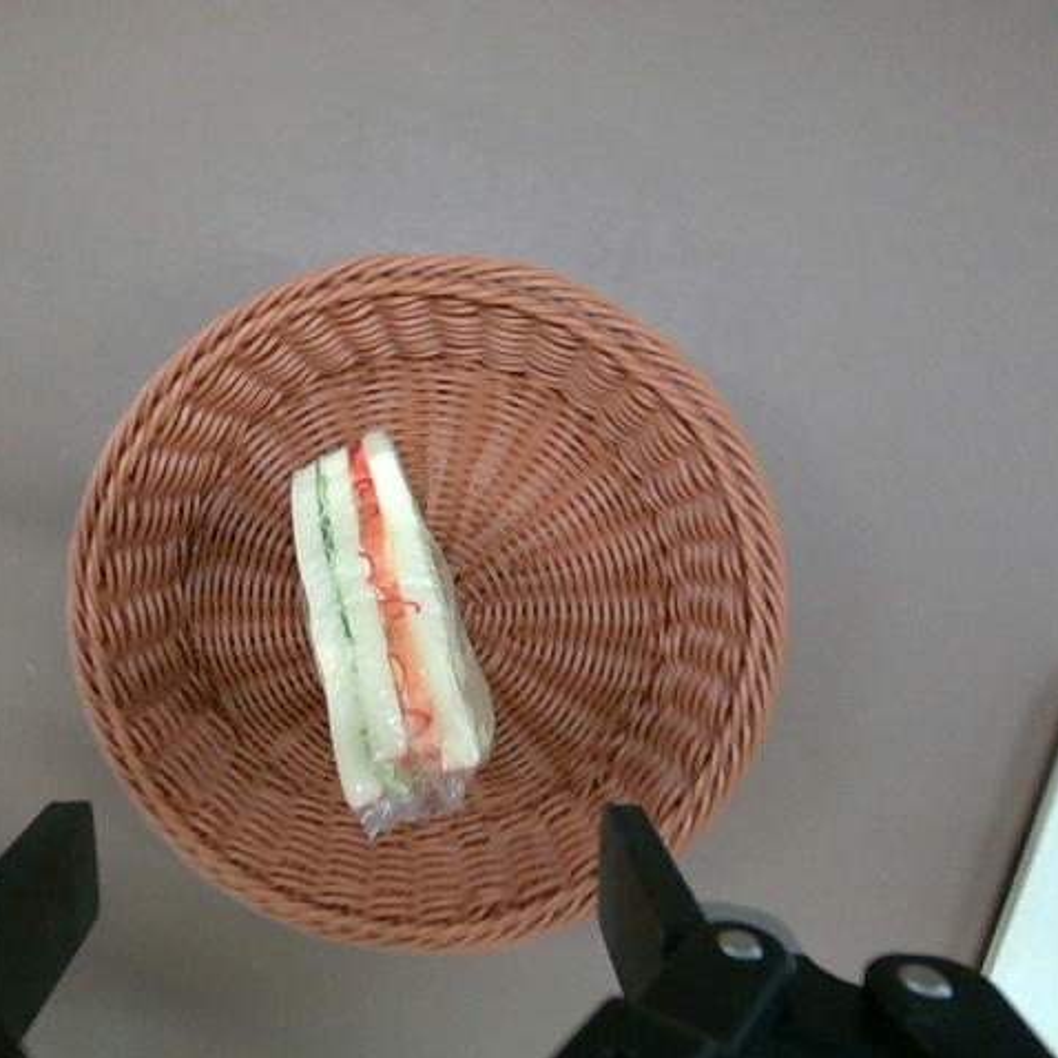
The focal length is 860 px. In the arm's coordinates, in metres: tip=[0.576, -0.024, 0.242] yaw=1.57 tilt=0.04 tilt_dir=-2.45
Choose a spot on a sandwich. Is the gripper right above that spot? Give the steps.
Sandwich: at (388, 636)
Going straight down, the gripper lands at: (391, 638)
Offset right in the picture ≈ -0.002 m
Offset up in the picture ≈ 0.000 m
Picture right, in the arm's axes = (cos(yaw), sin(yaw)) = (cos(1.57), sin(1.57)) = (0.001, 1.000)
Picture up, in the arm's axes = (-sin(yaw), cos(yaw)) = (-1.000, 0.001)
Move = offset right * picture right + offset up * picture up = -0.002 * (0.001, 1.000) + 0.000 * (-1.000, 0.001) = (0.000, -0.002) m
Target = tip + move = (0.576, -0.024) + (0.000, -0.002) = (0.576, -0.026) m
Length of the move = sqrt(0.000^2 + (-0.002)^2) = 0.002 m
Lined up (within 0.02 m)? 0.002 < 0.02, so yes
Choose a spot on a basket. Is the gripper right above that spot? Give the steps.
Basket: at (678, 521)
Going straight down, the gripper lands at: (391, 638)
Offset right in the picture ≈ 0.121 m
Offset up in the picture ≈ 0.032 m
Picture right, in the arm's axes = (cos(yaw), sin(yaw)) = (cos(1.57), sin(1.57)) = (0.001, 1.000)
Picture up, in the arm's axes = (-sin(yaw), cos(yaw)) = (-1.000, 0.001)
Move = offset right * picture right + offset up * picture up = 0.121 * (0.001, 1.000) + 0.032 * (-1.000, 0.001) = (-0.032, 0.121) m
Target = tip + move = (0.576, -0.024) + (-0.032, 0.121) = (0.544, 0.097) m
Length of the move = sqrt((-0.032)^2 + 0.121^2) = 0.125 m
Lined up (within 0.02 m)? 0.125 >= 0.02, so no
